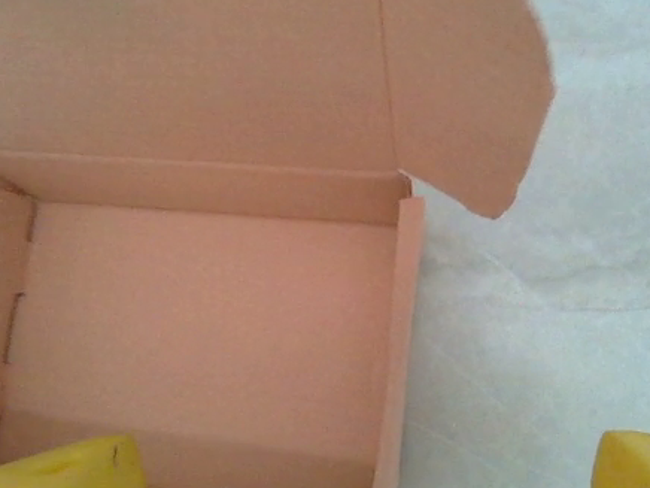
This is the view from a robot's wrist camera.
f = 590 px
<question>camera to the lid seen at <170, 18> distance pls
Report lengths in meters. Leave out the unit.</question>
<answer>0.116</answer>
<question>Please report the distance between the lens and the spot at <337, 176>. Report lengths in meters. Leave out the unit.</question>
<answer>0.170</answer>
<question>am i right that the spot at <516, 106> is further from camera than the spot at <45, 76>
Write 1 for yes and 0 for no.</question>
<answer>0</answer>
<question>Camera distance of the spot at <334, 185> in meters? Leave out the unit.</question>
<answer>0.177</answer>
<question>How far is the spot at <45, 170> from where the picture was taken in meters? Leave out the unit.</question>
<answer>0.199</answer>
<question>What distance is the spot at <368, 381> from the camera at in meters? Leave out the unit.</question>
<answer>0.196</answer>
